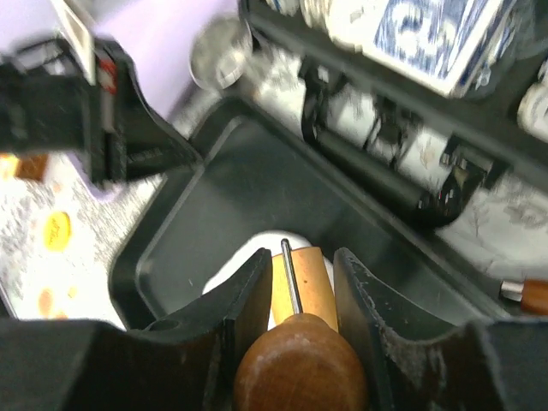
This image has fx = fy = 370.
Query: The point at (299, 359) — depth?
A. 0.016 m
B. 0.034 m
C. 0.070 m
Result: C.
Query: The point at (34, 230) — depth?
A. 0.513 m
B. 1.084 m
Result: A.
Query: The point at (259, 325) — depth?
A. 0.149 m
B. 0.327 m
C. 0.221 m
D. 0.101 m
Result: D.
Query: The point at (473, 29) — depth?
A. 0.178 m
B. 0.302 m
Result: A.
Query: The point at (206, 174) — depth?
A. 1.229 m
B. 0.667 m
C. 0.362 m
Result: C.
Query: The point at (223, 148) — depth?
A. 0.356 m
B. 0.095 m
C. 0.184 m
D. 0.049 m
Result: A.
